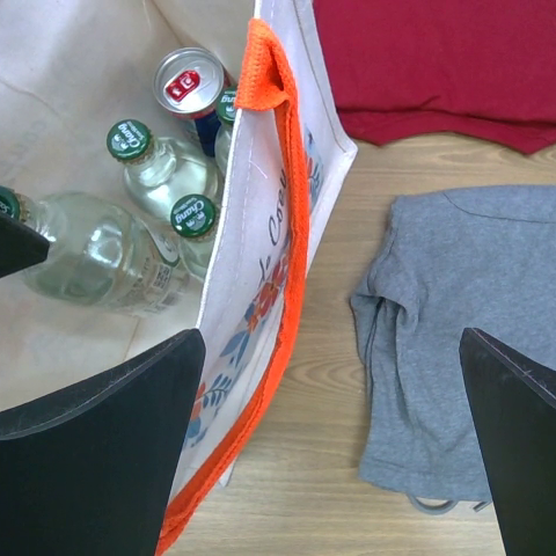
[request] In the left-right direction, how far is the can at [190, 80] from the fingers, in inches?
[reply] 4.1 in left
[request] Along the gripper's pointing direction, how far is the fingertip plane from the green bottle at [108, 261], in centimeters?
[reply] 9.7 cm
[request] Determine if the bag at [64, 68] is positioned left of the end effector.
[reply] yep
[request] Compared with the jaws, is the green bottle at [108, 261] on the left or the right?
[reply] left
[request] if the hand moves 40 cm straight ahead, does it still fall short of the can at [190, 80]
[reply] nope
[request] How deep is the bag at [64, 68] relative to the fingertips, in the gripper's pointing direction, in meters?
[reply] 0.185 m
